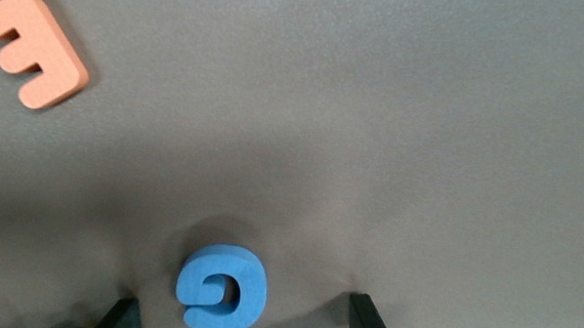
Up/down (gripper camera) from the gripper's centerline to the orange letter located at (x=41, y=46) ... up
lateral gap from the gripper to the orange letter located at (x=41, y=46) (m; positive means left) ... +0.058
